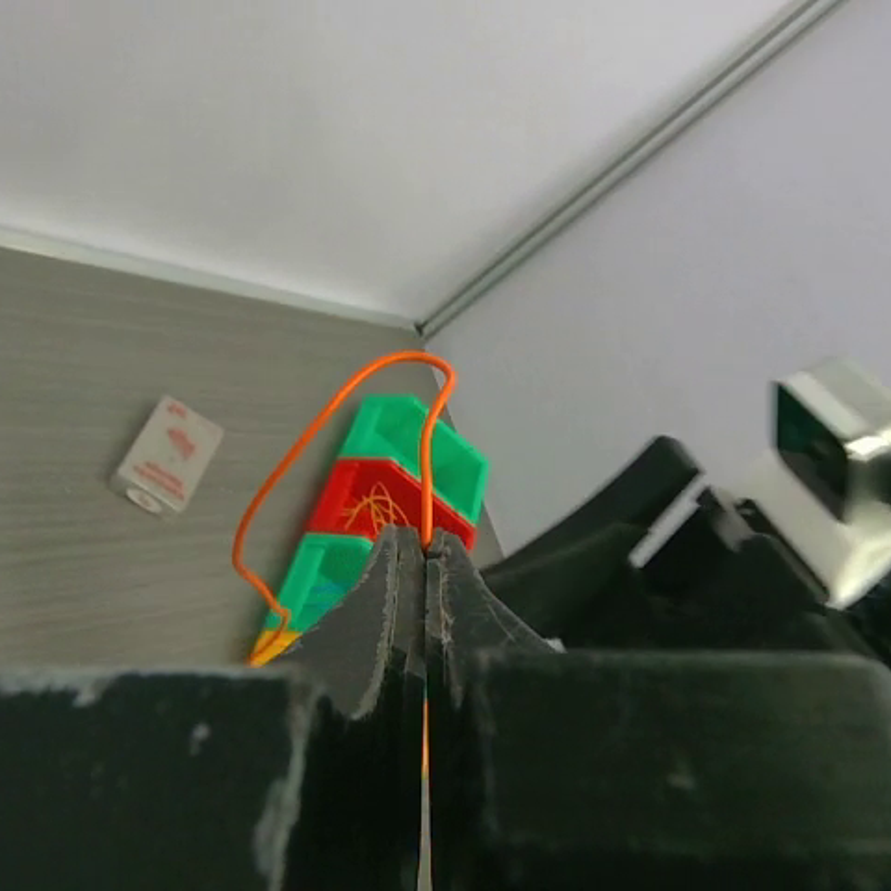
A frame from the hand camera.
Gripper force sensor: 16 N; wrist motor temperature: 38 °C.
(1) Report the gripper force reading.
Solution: The gripper force reading is 16 N.
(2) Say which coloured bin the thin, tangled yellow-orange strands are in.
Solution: The thin strands are in the red bin.
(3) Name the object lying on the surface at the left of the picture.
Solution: It is a small white box with red printing on it.
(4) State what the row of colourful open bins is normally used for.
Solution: Sorting and storing small items
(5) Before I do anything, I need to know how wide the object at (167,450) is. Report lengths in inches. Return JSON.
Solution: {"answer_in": 2.8}
